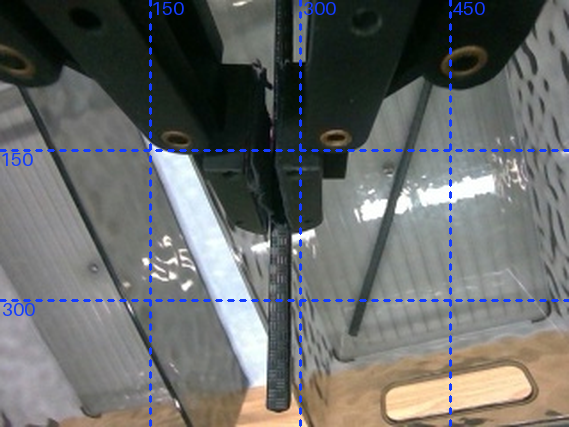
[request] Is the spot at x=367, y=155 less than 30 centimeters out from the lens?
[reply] yep
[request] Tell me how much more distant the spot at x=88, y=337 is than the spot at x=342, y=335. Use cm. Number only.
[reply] 4.2
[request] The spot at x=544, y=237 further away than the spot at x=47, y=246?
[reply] nope
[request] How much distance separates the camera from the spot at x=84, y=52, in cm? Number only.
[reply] 5.5
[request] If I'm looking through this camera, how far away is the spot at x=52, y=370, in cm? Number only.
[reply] 31.9
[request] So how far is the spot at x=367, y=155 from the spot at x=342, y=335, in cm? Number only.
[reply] 12.6
